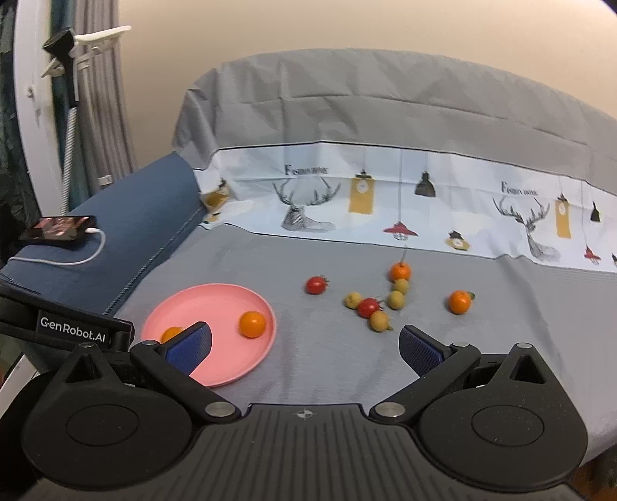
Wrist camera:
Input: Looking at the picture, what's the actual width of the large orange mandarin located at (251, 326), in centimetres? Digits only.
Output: 3.9
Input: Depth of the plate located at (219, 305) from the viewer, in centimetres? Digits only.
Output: 44.2
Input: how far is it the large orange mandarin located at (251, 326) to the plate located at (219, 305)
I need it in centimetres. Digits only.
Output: 8.8
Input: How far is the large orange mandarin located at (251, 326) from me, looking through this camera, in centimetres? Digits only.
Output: 38.4
